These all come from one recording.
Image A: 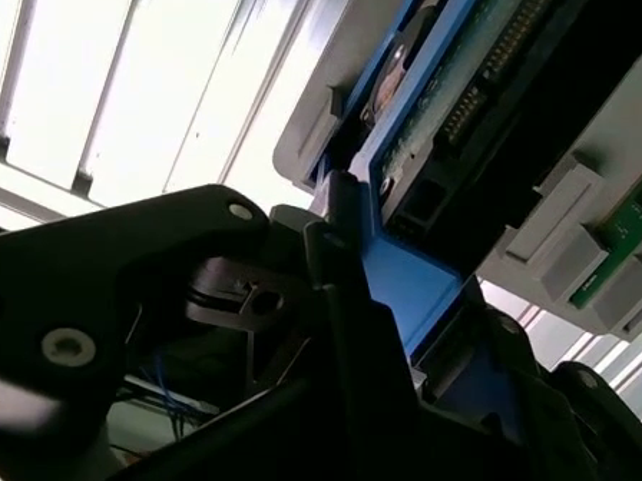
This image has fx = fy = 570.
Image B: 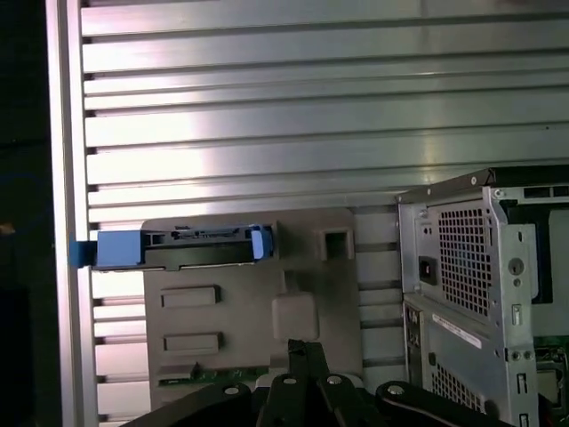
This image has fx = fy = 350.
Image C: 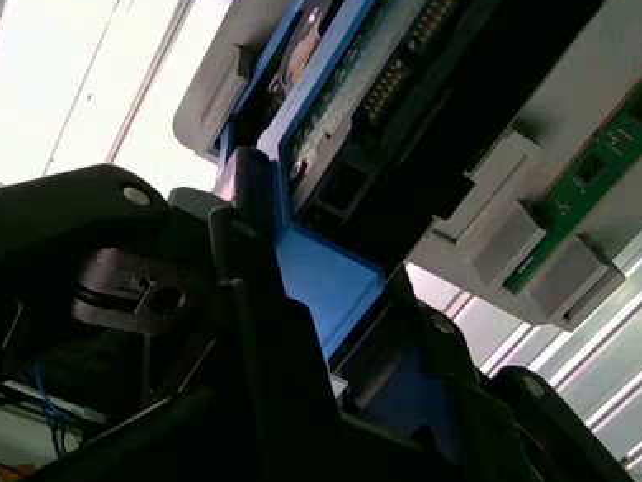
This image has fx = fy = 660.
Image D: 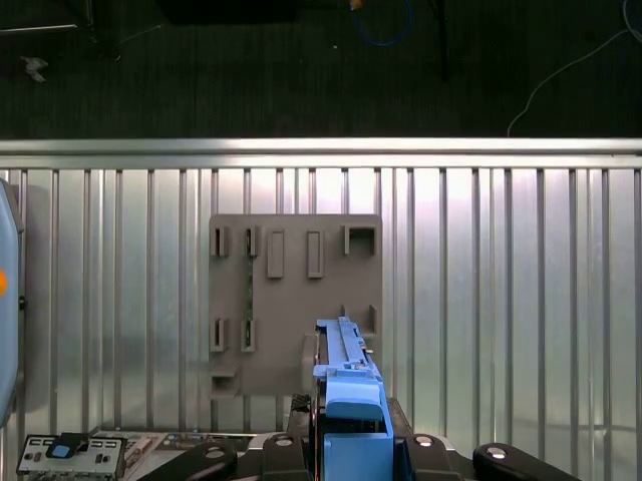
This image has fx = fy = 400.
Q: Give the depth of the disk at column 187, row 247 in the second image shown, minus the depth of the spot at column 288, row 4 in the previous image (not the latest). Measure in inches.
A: -1.3 inches.
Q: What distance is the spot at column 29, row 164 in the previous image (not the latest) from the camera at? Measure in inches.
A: 10.8 inches.
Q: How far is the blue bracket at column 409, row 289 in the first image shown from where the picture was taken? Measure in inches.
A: 4.7 inches.
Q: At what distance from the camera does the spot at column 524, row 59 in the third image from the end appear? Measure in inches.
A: 14.8 inches.
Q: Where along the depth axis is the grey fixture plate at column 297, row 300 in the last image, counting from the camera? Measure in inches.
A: 18.5 inches.
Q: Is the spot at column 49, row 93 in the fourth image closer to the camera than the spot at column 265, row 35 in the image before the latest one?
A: No.
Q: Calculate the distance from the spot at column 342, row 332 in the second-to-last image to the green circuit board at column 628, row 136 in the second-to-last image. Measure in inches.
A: 7.4 inches.
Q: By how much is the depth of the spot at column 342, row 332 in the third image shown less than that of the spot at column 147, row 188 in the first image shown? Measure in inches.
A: 5.8 inches.
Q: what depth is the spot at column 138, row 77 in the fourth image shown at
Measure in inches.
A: 50.3 inches.
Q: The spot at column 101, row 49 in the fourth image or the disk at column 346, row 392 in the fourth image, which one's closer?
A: The disk at column 346, row 392 in the fourth image.
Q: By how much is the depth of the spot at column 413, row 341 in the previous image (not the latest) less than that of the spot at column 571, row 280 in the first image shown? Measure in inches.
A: 5.7 inches.
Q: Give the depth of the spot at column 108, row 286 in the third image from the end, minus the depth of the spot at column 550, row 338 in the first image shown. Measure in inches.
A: 2.0 inches.
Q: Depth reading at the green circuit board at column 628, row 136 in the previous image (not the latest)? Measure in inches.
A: 10.6 inches.
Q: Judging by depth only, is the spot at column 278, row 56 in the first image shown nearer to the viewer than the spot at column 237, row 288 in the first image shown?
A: No.
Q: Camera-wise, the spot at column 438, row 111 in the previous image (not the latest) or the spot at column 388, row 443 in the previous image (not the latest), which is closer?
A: The spot at column 388, row 443 in the previous image (not the latest).
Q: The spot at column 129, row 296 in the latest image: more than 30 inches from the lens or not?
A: No.
